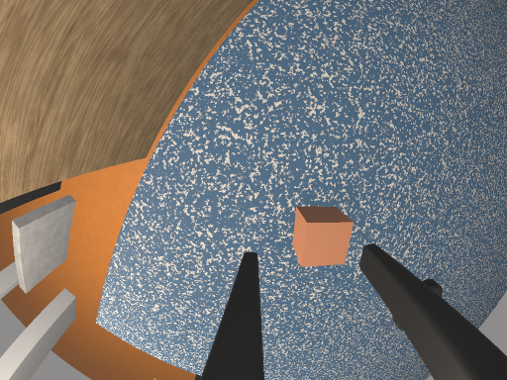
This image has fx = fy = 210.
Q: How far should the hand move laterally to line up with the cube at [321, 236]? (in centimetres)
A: right by 2.6 cm
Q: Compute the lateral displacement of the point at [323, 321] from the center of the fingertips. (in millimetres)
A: right by 63 mm
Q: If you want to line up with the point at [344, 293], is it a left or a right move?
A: right
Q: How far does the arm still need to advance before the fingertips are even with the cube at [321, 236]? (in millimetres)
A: 62 mm
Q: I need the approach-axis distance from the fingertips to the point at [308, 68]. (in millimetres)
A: 104 mm
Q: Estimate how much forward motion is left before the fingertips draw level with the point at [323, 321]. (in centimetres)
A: 9.7 cm
